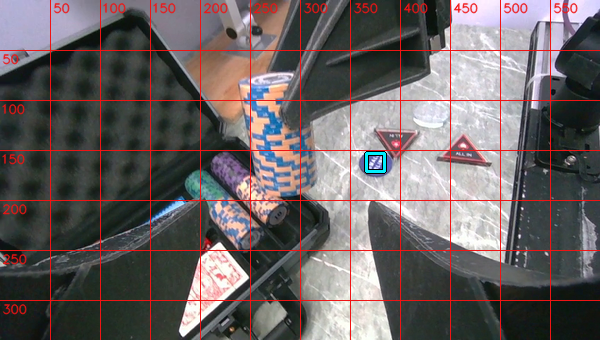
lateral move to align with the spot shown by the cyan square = 4.6 inches to the right.
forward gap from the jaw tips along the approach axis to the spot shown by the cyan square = 8.6 inches.
